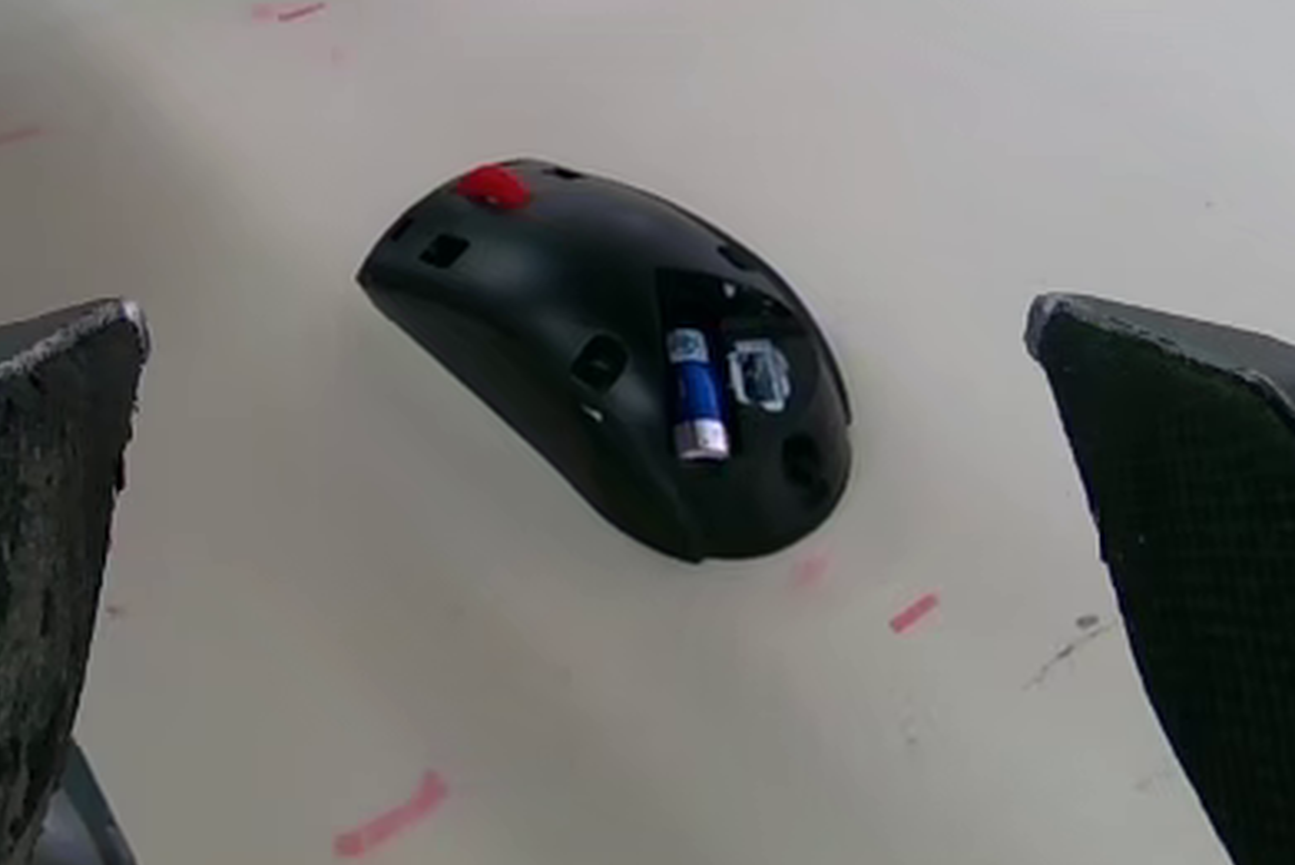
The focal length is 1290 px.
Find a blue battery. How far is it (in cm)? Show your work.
Location: (703, 435)
Edge pixels: (683, 328), (703, 459)
Apparent size = sqrt((703 - 683)^2 + (459 - 328)^2) = 133 px
Physical size ≈ 2.4 cm
Distance = focal length * physical size / apparent size = 1290 * 2.4 / 133 = 23.3 cm
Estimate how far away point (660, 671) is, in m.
0.23
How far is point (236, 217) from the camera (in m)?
0.31
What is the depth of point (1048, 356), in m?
0.10
